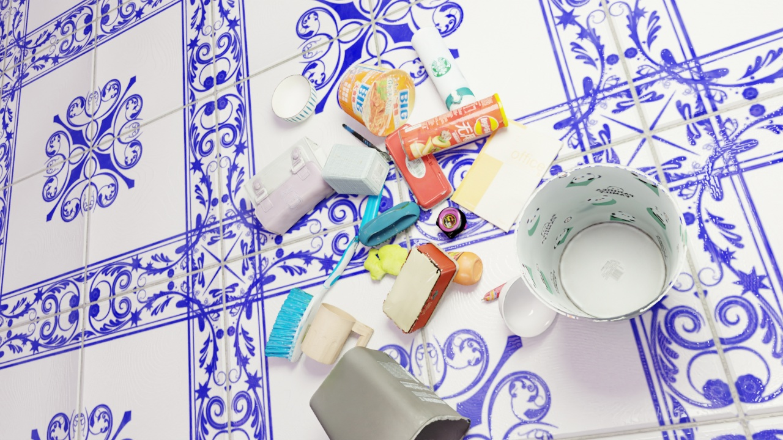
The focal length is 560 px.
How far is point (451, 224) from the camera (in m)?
1.12
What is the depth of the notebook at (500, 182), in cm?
112.8
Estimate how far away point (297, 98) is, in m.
1.35
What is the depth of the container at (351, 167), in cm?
122.6
